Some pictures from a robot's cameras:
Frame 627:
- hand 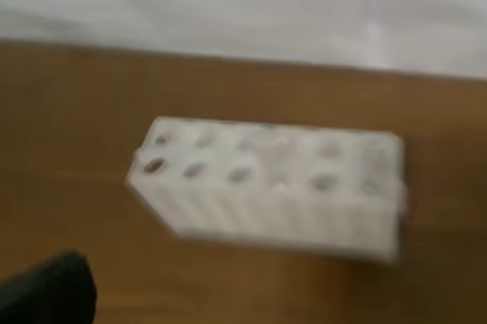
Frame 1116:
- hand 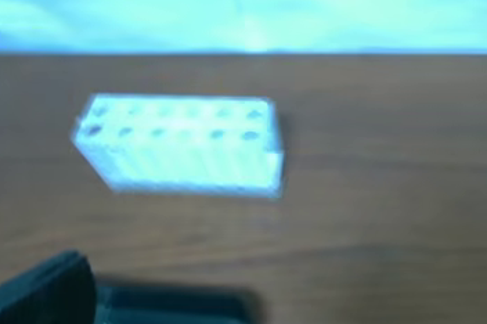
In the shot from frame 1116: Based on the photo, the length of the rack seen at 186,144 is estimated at 0.19 m.
